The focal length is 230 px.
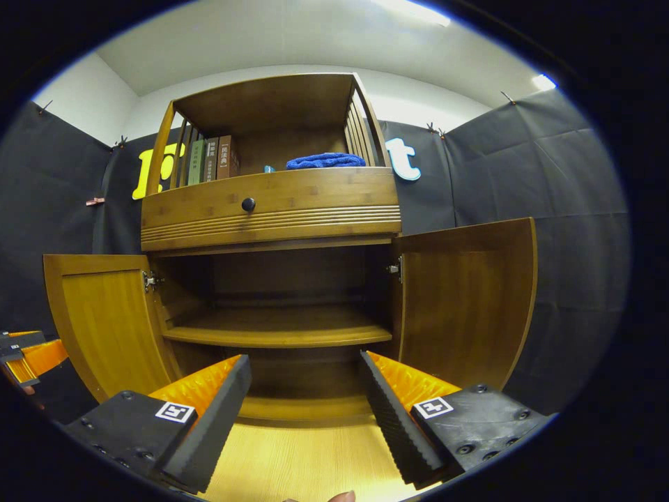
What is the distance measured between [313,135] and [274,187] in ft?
1.85

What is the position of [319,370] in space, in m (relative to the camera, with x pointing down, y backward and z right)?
(0.506, -0.725, -0.040)

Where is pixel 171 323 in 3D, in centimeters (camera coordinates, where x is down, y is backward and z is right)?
(19.7, -39.5, -37.6)

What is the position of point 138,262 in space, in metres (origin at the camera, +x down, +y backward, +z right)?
(0.022, -0.295, -0.360)

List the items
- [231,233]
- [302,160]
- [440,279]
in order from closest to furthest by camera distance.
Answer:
[440,279] → [231,233] → [302,160]

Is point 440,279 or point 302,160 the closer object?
point 440,279

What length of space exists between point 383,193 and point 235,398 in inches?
15.92

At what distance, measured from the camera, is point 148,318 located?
12.01 inches

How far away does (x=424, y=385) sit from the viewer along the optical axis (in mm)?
89

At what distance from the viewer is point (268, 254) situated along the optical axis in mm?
775

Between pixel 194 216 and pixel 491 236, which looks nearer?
pixel 491 236

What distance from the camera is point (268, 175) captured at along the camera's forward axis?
0.37 metres

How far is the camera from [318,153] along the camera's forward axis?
30.58 inches

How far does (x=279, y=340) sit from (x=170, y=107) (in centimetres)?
73.3

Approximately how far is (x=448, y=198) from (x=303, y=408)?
1.23 m

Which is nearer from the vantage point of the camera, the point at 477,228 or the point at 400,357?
the point at 477,228

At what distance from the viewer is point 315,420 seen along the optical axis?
1.409 feet

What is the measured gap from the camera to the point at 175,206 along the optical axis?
1.083 feet

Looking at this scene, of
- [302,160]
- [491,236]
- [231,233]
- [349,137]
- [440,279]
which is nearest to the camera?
[491,236]

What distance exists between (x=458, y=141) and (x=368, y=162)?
893 mm

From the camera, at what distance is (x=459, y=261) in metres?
0.24

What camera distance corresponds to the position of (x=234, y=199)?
355 millimetres

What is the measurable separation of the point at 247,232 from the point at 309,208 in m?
0.12
